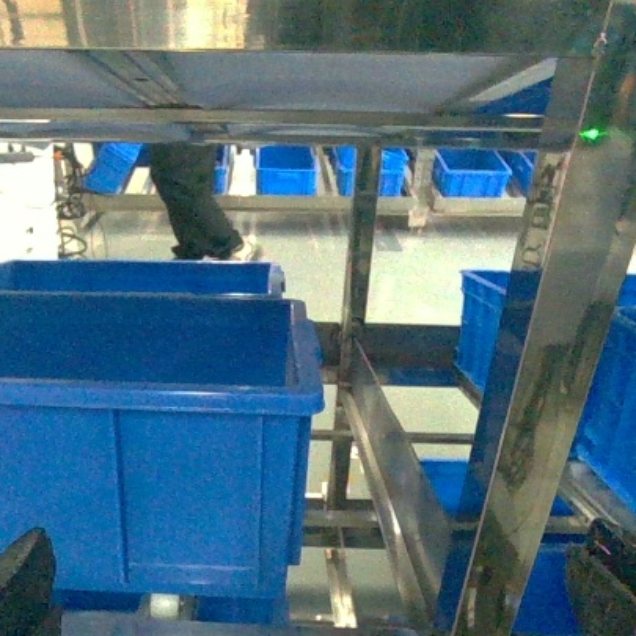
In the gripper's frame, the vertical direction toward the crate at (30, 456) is down.
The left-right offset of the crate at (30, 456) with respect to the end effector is 16.8 centimetres to the left.
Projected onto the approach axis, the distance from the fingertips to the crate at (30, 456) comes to 27.9 centimetres.
